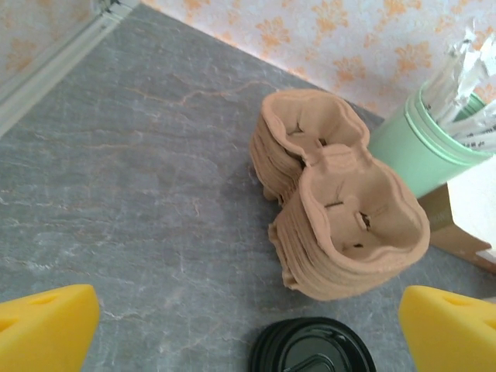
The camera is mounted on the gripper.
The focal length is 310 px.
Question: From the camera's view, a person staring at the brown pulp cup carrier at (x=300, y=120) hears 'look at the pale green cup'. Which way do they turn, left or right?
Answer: Right.

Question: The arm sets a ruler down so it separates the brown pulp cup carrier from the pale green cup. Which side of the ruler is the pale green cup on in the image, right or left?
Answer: Right.

